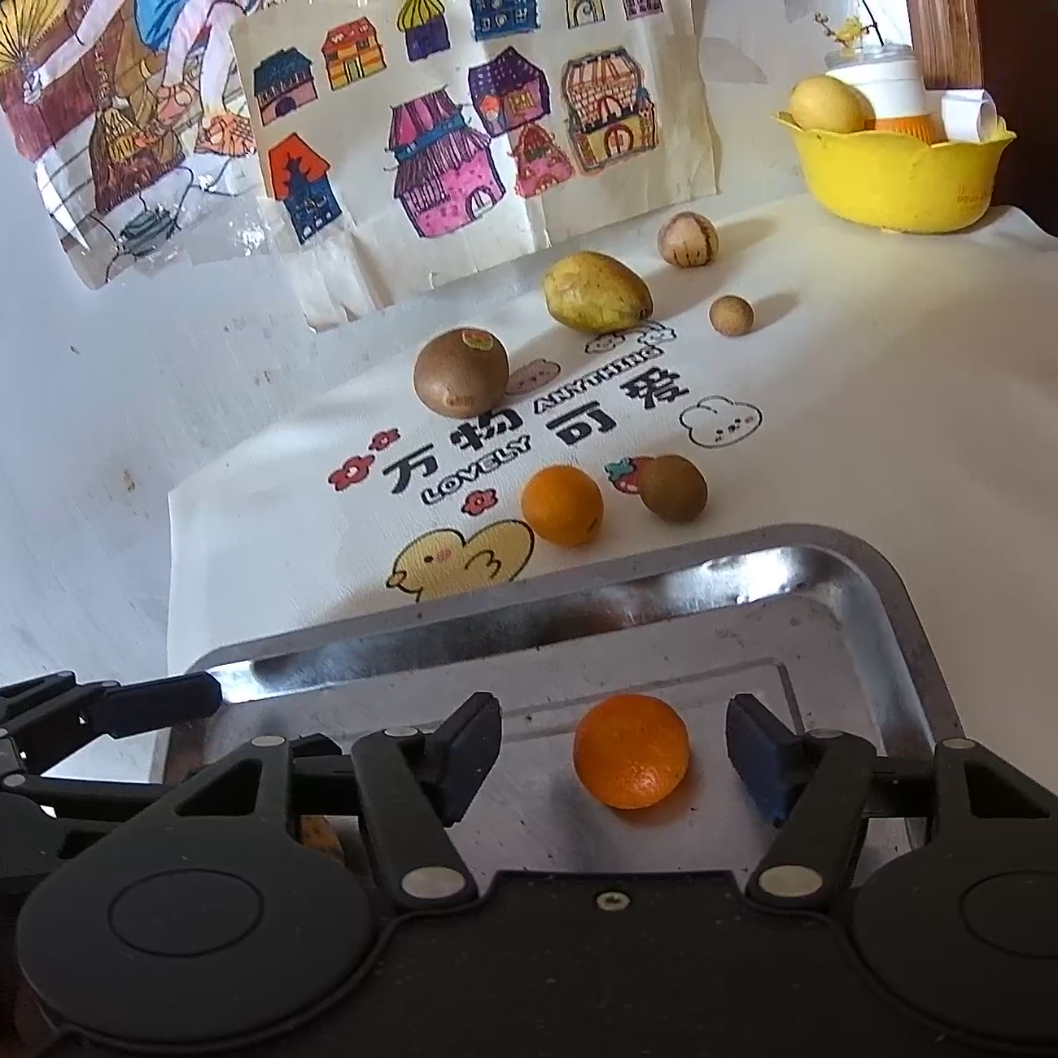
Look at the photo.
1. To place the small brown fruit located at column 671, row 487 at the yellow bowl located at column 875, row 177, which direction across the image would it travel, left or right?
right
2. which direction in depth does the tray located at column 802, row 618 travel to get to the yellow bowl located at column 875, row 177: farther from the camera or closer to it?
farther
3. At a 0.07 m opening, is the small brown fruit located at column 671, row 487 too wide for the gripper fingers? Answer yes or no.
no
4. Depth from the camera, the yellow bowl located at column 875, row 177 as reference: is the small brown fruit located at column 671, row 487 farther or closer?
closer
5. Horizontally speaking, does the tray located at column 802, row 618 need to move left or right to be in the middle of the image?
left
6. Which vertical direction in the image is the yellow bowl located at column 875, row 177 from the tray located at column 802, row 618? Answer up or down.
up
